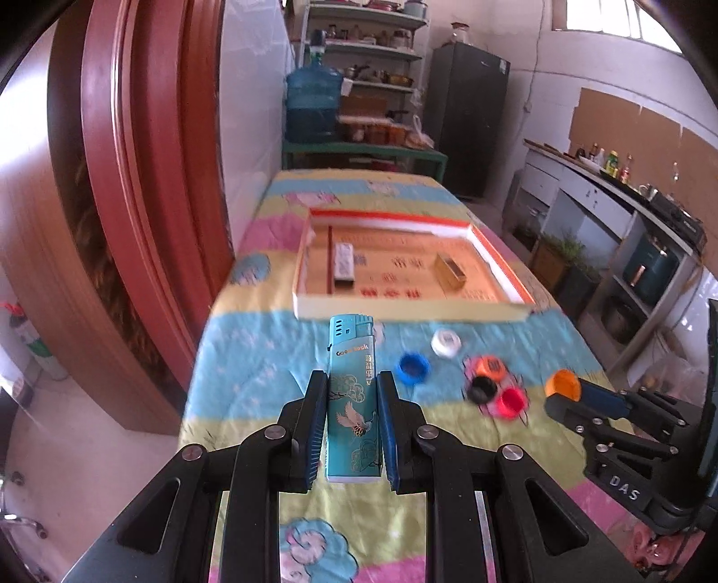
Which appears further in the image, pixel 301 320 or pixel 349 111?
pixel 349 111

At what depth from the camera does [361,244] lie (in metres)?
0.423

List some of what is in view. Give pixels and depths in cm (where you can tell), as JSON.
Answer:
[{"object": "kitchen counter", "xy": [628, 193]}, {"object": "teal lighter", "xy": [351, 395], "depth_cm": 11.6}]

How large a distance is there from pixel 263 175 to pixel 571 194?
1.440 m

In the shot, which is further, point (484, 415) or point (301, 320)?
point (301, 320)

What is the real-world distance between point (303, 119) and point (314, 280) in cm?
110.5

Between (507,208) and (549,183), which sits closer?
(549,183)

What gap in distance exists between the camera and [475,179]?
2.206 metres

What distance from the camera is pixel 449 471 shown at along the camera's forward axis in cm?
6.1

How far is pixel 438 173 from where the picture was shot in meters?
1.277

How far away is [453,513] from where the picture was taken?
47 millimetres

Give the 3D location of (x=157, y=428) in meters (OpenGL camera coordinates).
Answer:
(-0.545, -0.338, -0.571)

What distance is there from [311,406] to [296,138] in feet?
4.355

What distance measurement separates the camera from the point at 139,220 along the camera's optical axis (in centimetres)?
21.9

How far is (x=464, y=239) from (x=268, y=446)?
494mm

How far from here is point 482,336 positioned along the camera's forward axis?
299mm

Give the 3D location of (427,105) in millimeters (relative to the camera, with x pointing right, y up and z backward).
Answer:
(647, 1781, -1905)

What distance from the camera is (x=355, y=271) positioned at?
0.363m
